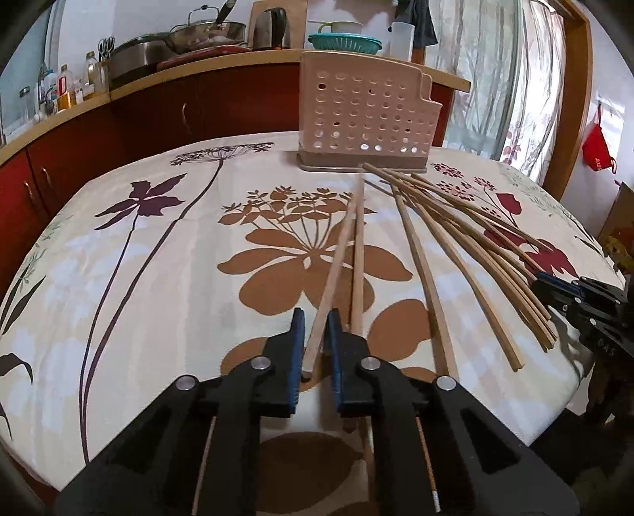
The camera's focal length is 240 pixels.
(1) Tell me if the round table @ (x=138, y=278) is beyond 3 inches from the camera. Yes or no?
Solution: Yes
(2) What's the range from the camera to point (x=346, y=357)?
Solution: About 3.3 inches
(3) hey which is further back, point (x=129, y=328) or the pink perforated utensil holder @ (x=366, y=118)
Solution: The pink perforated utensil holder @ (x=366, y=118)
(4) which one is more distant point (x=342, y=237) or point (x=151, y=157)
Solution: Point (x=151, y=157)
